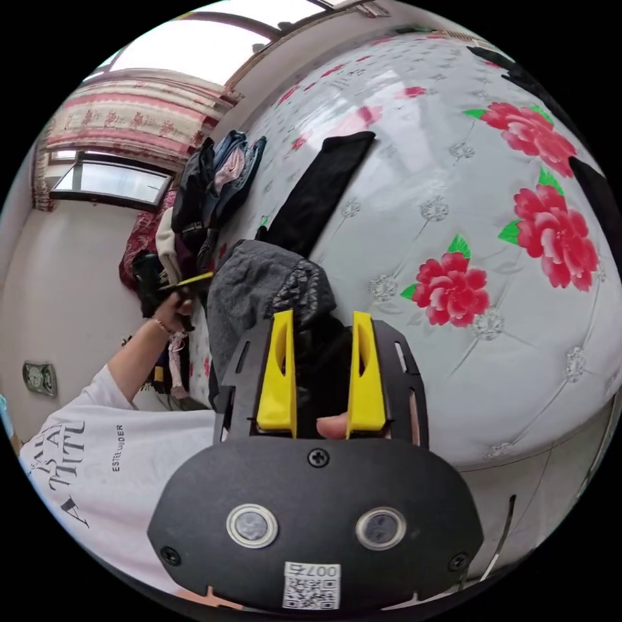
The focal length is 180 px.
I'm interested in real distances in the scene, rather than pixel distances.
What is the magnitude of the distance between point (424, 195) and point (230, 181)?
519 millimetres

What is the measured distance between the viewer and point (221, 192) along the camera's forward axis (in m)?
0.43

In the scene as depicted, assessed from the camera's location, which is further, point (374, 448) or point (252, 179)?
point (252, 179)

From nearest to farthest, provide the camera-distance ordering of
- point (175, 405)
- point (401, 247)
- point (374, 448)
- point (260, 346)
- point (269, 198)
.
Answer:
point (374, 448), point (260, 346), point (401, 247), point (269, 198), point (175, 405)

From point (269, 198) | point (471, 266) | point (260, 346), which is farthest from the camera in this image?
point (269, 198)

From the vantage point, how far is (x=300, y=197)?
285 mm

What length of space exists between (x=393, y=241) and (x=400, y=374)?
0.16 metres

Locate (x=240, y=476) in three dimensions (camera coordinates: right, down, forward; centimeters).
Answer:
(-2.1, 4.6, 3.9)

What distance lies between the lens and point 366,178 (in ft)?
0.69

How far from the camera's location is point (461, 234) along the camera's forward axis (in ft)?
0.44

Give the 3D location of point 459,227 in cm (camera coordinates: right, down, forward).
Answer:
(14.7, -9.1, 13.4)

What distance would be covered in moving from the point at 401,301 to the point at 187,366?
100.5cm

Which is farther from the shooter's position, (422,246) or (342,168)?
(342,168)

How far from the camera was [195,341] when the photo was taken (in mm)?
723

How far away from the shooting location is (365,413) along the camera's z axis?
0.204ft

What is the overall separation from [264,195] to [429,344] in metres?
0.49

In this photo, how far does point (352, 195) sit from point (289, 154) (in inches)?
12.27

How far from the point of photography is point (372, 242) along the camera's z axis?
0.20 metres

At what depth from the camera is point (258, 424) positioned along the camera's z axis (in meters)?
0.06

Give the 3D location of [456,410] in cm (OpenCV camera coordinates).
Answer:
(12.9, 8.3, 12.2)

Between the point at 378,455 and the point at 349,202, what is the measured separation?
27.7 centimetres

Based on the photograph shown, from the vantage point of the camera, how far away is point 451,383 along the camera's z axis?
5.16 inches

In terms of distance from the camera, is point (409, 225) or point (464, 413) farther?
point (409, 225)
